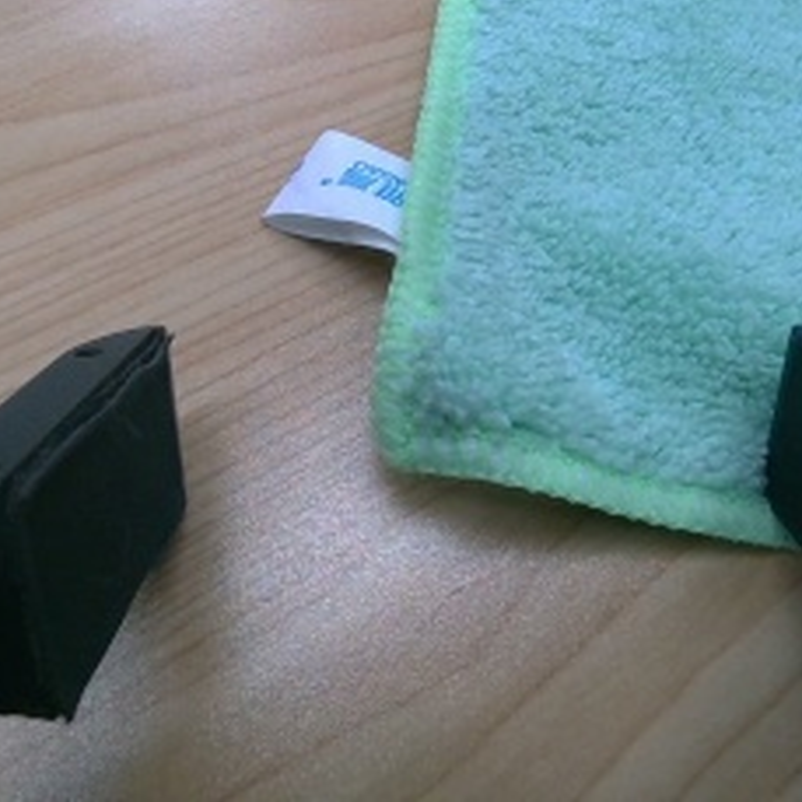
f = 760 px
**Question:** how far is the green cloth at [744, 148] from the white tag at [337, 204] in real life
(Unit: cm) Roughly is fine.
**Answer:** About 6cm

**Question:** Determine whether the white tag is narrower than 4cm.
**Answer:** Yes

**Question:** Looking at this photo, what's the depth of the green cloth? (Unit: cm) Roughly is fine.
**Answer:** About 12cm

